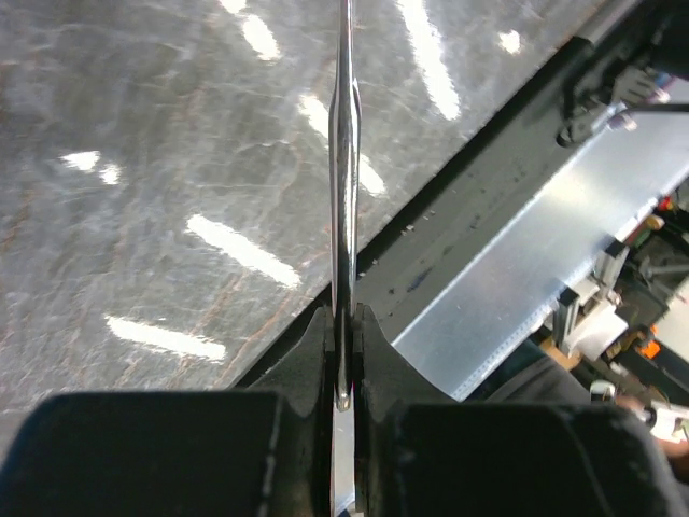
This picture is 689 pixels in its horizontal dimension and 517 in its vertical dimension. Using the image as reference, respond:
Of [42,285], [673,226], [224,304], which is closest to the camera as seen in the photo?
[42,285]

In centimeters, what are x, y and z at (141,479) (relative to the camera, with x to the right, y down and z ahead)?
(-1.5, 1.6, 3.0)

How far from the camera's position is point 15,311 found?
0.149 meters

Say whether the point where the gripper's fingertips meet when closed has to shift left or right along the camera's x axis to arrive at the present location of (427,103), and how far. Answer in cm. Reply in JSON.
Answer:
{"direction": "right", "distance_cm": 4.1}

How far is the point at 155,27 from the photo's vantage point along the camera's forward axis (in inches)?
4.80

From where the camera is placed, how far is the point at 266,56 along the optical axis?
14.8cm

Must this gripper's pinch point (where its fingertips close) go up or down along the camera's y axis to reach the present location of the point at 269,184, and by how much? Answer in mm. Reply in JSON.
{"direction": "up", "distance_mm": 52}

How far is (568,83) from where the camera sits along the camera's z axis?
285mm

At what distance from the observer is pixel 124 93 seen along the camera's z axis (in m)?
0.128

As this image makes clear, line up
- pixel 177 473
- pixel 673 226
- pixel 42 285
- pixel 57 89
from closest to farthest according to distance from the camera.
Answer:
pixel 177 473
pixel 57 89
pixel 42 285
pixel 673 226

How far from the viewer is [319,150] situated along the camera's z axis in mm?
190

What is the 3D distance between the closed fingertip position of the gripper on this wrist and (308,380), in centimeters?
6.8

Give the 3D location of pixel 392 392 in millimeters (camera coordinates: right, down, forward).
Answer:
(8, 24, 76)

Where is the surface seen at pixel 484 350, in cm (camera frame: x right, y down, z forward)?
(19.8, 13.3, 62.3)

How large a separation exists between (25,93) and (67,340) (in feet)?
0.331

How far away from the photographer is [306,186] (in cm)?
19.9

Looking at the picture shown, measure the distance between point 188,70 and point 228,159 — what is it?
0.122ft

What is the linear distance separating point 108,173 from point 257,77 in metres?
0.061

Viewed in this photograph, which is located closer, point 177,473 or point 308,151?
point 177,473

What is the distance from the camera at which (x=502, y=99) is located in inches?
10.02

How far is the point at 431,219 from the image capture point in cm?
29.0

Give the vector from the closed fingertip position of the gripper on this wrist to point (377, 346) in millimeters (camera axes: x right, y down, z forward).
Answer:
(8, 3, -45)

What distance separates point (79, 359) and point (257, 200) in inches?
4.03

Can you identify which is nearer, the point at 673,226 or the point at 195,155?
the point at 195,155

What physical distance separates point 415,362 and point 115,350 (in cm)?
32.4

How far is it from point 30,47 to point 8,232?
5.8 cm

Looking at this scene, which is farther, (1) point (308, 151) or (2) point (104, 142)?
(1) point (308, 151)
